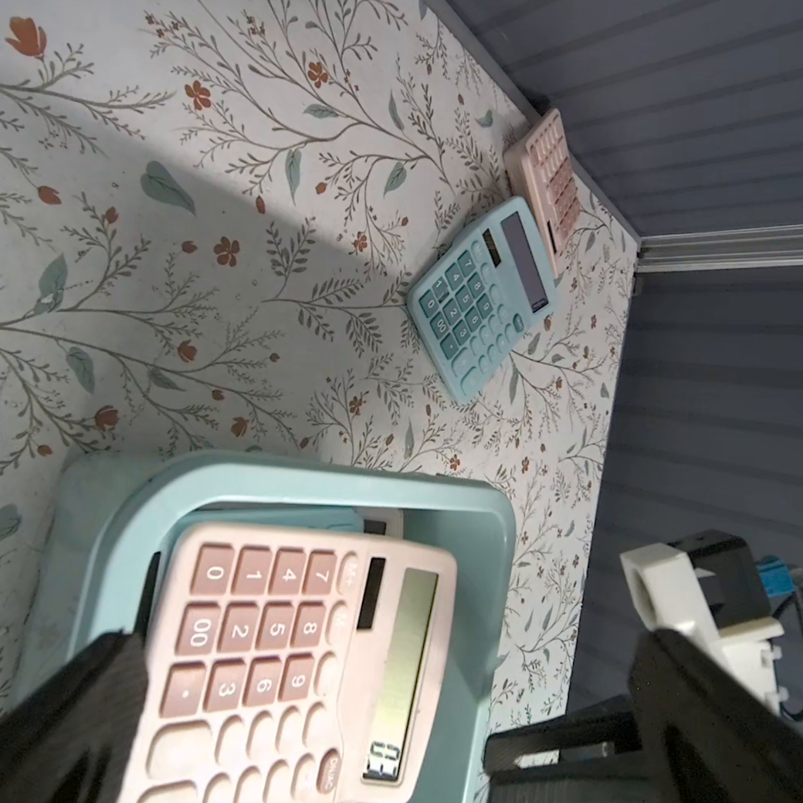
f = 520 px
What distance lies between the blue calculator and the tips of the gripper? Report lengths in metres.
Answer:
0.391
